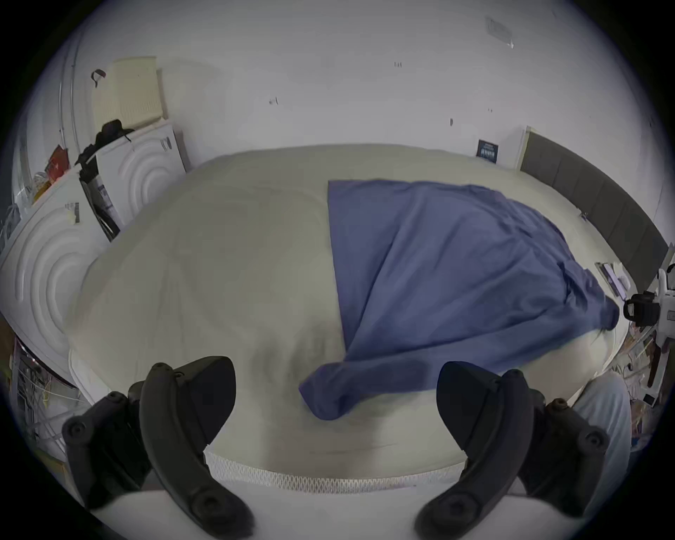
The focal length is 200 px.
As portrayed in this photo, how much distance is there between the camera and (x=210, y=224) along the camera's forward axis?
0.355 metres

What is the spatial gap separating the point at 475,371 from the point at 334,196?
0.387 m

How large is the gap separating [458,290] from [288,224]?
0.285 meters

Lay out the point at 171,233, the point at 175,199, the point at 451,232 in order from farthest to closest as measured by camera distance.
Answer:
the point at 175,199 → the point at 171,233 → the point at 451,232

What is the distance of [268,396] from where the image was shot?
0.156 m

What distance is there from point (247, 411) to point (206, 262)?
0.779ft

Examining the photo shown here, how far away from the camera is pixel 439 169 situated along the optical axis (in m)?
0.583

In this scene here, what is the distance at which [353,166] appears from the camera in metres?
0.563

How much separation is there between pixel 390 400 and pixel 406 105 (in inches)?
47.45

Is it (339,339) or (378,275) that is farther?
(378,275)

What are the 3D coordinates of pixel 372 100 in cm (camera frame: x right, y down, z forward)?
(17.8, -87.4, 76.5)

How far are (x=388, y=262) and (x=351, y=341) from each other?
11.7cm

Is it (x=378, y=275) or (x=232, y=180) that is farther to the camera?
(x=232, y=180)

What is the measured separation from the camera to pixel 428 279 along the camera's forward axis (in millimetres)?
237

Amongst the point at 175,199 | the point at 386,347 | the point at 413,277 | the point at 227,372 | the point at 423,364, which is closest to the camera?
the point at 227,372

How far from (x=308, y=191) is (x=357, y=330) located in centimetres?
34.3

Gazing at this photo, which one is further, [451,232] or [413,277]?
[451,232]

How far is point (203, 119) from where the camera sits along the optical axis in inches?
29.80

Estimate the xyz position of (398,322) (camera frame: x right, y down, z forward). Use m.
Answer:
(0.064, 0.055, 0.202)

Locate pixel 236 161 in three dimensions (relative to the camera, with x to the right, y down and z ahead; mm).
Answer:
(-463, -499, 751)

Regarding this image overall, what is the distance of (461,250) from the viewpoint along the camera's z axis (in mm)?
269

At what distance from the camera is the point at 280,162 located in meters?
0.647

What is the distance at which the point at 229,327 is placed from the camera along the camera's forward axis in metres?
0.204
